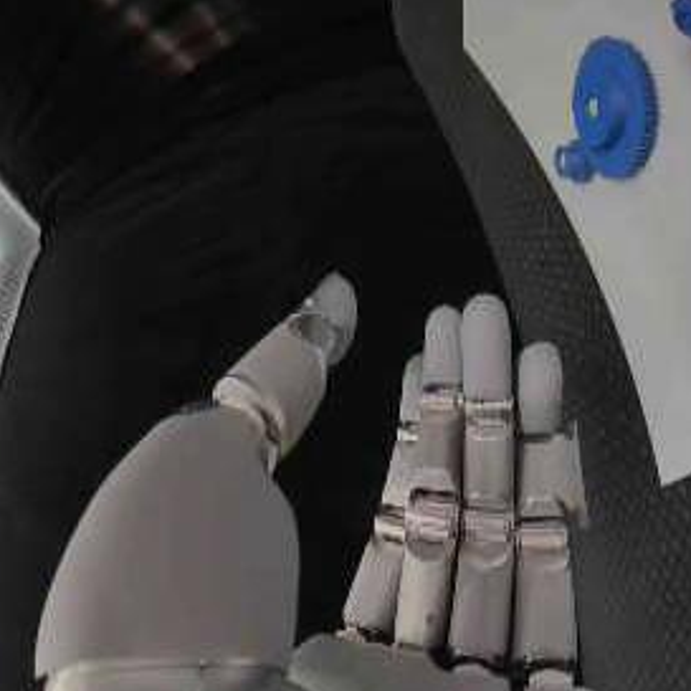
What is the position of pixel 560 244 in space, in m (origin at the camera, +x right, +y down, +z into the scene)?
(0.156, -0.066, 0.228)

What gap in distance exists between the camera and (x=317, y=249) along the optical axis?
92.1 cm

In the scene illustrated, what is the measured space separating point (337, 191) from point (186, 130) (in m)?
0.729

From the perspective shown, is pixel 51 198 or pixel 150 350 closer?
pixel 150 350

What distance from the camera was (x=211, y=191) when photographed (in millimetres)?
1083

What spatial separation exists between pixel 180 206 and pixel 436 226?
822 mm

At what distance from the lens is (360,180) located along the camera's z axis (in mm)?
986

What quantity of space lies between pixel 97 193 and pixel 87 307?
0.509m

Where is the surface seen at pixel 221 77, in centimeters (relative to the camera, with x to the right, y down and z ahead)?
(-43.4, -81.9, 113.1)

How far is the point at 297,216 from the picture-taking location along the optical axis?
0.974 meters

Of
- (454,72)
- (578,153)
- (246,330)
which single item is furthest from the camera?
(246,330)

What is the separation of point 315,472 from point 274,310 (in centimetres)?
34.9

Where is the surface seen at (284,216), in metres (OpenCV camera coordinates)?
(-0.170, -0.302, 0.982)

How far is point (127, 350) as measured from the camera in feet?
3.054

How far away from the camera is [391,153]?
101.0cm

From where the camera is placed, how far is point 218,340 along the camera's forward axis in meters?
0.876

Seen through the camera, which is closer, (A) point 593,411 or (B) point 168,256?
(A) point 593,411

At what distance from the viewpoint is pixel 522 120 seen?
250 mm

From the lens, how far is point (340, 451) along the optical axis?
28.83 inches

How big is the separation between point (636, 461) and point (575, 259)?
0.371ft

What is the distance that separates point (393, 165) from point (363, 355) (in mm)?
496

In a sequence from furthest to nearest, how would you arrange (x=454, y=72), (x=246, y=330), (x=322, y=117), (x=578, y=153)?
(x=322, y=117), (x=246, y=330), (x=454, y=72), (x=578, y=153)
